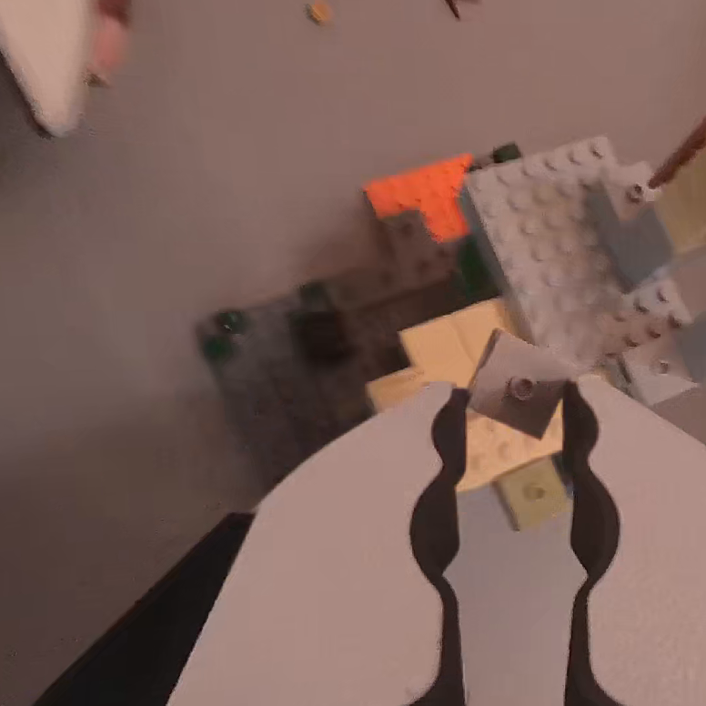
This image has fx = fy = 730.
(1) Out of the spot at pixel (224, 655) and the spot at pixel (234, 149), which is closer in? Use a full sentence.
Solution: Between the spot at pixel (224, 655) and the spot at pixel (234, 149), the one more in the foreground is the spot at pixel (224, 655).
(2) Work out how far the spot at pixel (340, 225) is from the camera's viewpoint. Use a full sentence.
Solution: Looking through the camera, the spot at pixel (340, 225) is about 31.1cm away.
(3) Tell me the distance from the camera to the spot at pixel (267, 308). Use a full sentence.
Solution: The camera depth at the spot at pixel (267, 308) is 29.5cm.
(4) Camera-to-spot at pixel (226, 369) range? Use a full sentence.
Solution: The distance from the camera to the spot at pixel (226, 369) is 28.8cm.
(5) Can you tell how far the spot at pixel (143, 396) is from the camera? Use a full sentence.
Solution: From where the picture was taken, the spot at pixel (143, 396) is about 28.7cm away.
